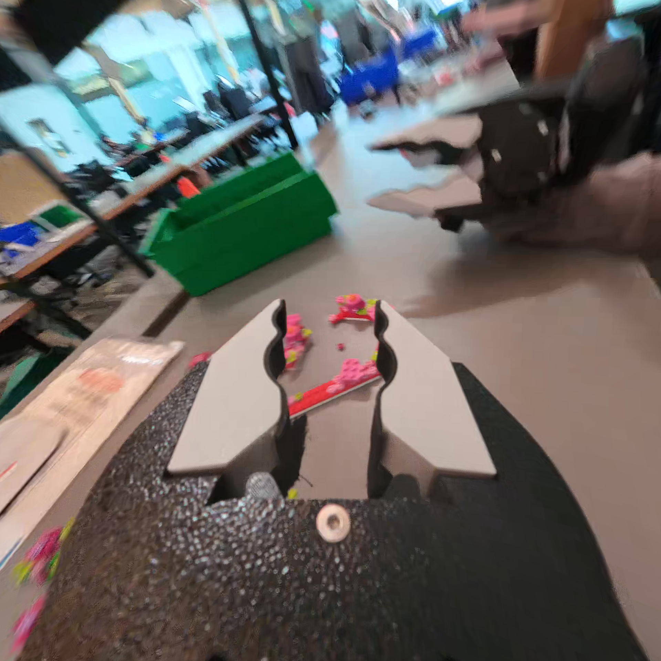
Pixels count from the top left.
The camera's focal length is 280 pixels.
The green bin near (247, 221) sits 0.41 m from the camera.
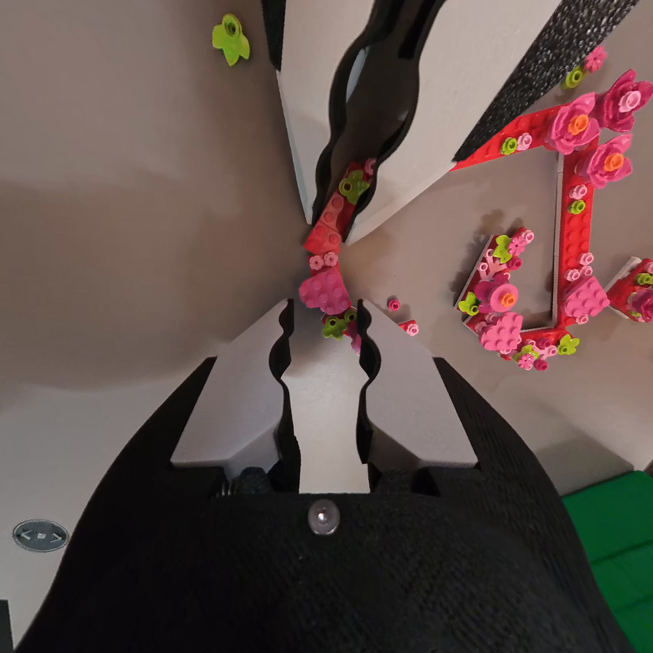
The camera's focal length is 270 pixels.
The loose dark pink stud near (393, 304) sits 0.17 m from the camera.
